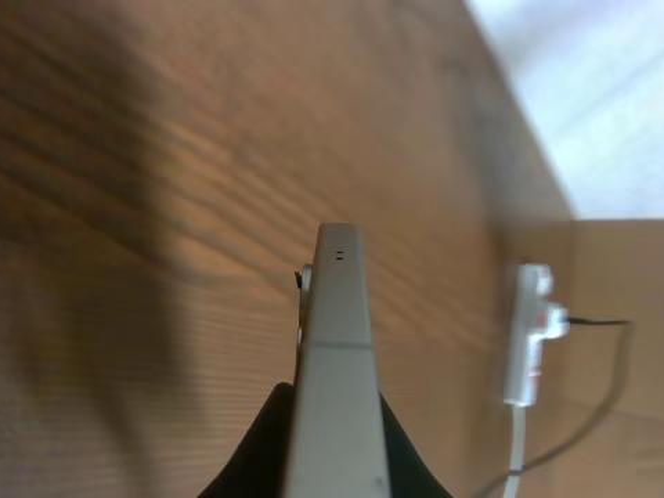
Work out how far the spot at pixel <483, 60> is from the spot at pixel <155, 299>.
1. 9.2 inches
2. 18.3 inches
2. 18.3 inches
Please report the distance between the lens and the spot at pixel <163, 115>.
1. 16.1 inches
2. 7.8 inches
2. 7.8 inches
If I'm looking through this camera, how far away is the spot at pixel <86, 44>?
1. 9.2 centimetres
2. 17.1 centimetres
2. 17.1 centimetres
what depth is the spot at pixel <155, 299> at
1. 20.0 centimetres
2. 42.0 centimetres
1. 20.0 centimetres
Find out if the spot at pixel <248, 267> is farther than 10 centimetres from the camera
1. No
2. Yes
2. Yes
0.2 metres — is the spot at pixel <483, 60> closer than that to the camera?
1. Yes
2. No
2. No
